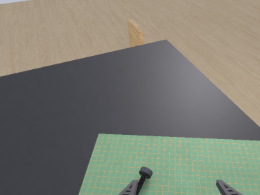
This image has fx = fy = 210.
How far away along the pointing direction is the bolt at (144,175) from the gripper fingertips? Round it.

Estimated 0.12 meters.

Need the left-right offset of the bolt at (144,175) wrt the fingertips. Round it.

Roughly 0.04 meters to the left.

